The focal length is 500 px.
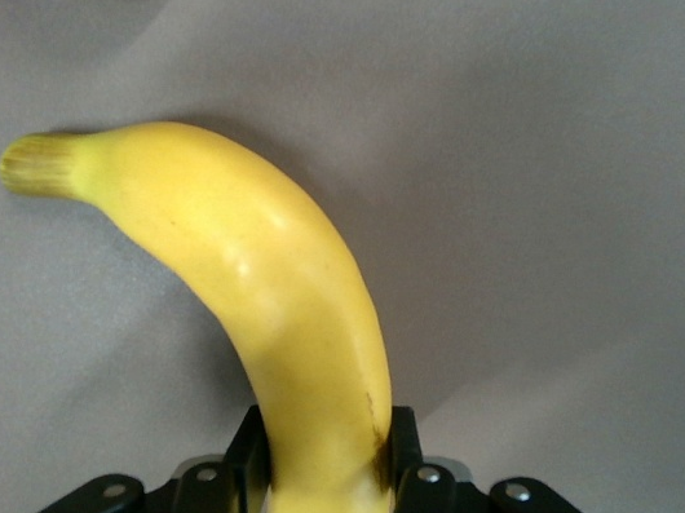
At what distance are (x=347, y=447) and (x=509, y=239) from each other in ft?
0.27

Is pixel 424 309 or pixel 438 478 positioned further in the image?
pixel 424 309

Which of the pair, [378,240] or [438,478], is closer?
[438,478]

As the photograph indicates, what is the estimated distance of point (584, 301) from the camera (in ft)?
0.54

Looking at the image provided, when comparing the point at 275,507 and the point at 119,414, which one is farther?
the point at 119,414

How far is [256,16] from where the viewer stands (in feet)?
0.47

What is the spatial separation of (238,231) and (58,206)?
71 mm

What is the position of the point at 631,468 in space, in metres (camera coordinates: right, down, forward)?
(0.108, 0.079, 0.181)

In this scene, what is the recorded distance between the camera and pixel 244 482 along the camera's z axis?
125 millimetres

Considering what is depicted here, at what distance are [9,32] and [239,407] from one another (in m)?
0.13

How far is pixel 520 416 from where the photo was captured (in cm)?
17.5

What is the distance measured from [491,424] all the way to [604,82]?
11.9cm

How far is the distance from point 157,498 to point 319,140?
104mm

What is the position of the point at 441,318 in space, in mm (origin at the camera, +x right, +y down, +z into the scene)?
(33, 21, 165)

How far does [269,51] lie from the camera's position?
0.14 meters

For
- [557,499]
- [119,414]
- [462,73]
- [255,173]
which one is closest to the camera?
[557,499]

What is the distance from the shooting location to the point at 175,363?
6.62 inches

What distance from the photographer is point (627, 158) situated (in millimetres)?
154

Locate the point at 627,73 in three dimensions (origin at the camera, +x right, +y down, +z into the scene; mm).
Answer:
(87, -56, 148)

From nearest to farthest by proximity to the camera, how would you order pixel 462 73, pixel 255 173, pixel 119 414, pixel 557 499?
pixel 557 499 < pixel 255 173 < pixel 462 73 < pixel 119 414

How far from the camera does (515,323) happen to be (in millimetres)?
166

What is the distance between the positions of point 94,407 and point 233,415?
47 mm

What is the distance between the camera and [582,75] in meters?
0.15
